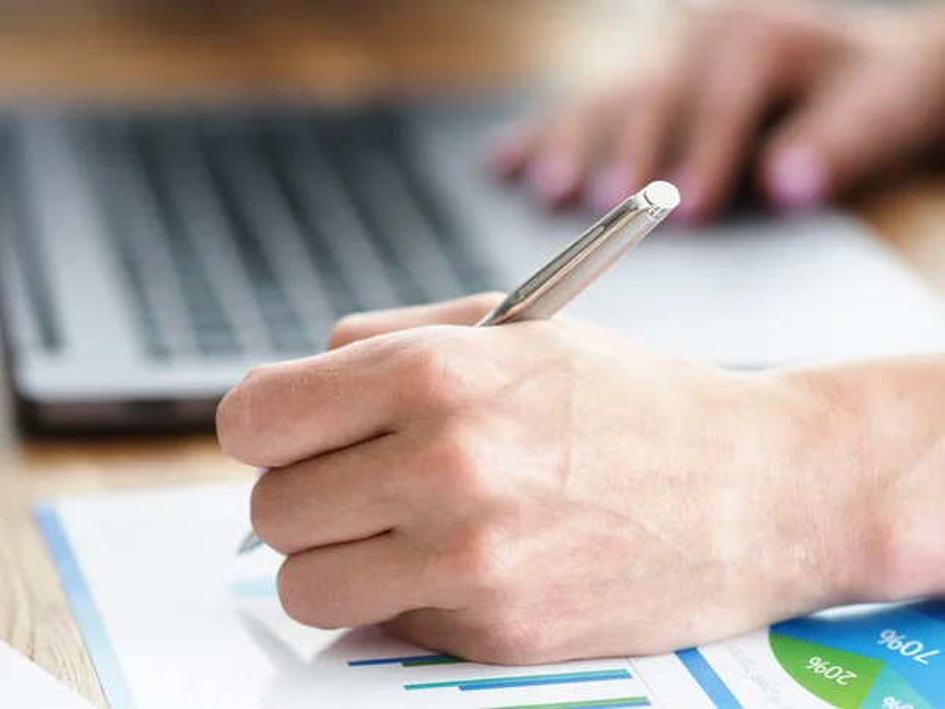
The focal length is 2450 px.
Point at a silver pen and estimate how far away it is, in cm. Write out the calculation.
Pixel: (572, 267)
Endpoints: (238, 550), (673, 188)
Span in pixels = sqrt((673 - 238)^2 + (550 - 188)^2) = 566 px
Physical span ≈ 11.5 cm
Depth = focal length * physical span / span in pixels = 2450 * 11.5 / 566 = 49.8 cm
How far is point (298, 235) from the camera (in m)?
0.73
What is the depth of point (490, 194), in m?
0.79
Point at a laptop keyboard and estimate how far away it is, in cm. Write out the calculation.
Pixel: (268, 229)
Endpoints: (98, 207), (476, 257)
Span in pixels = sqrt((476 - 98)^2 + (257 - 207)^2) = 381 px
Physical span ≈ 11.4 cm
Depth = focal length * physical span / span in pixels = 2450 * 11.4 / 381 = 73.3 cm
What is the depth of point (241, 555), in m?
0.54
